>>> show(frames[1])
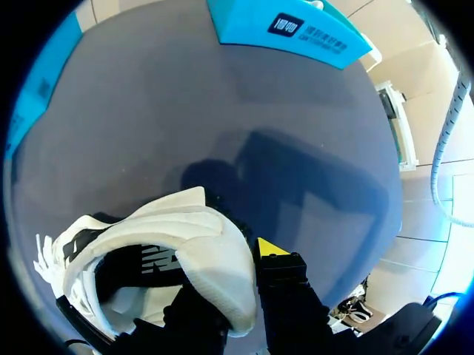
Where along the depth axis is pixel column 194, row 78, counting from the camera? 18.3 centimetres.
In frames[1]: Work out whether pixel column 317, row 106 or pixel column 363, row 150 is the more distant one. Pixel column 363, row 150.
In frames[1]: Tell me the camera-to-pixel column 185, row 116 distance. 17.9 centimetres.
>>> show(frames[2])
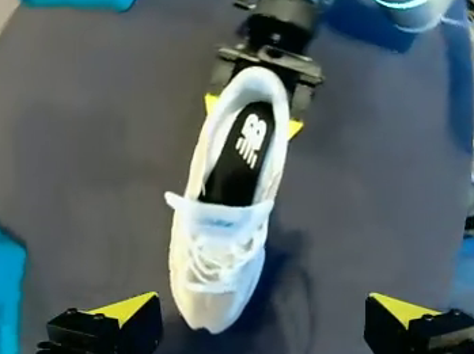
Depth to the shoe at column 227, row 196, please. 32.3 centimetres.
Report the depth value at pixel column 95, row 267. 34.0 centimetres.
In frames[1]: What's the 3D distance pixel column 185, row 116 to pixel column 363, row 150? 38.7 centimetres.
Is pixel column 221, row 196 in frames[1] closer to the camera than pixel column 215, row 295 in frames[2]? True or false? True.
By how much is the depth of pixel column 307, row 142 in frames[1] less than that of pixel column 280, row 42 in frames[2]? 5.0 centimetres.
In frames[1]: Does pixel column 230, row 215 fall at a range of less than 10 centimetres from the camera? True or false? False.
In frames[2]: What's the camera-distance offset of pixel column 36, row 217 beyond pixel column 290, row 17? 10.4 centimetres.
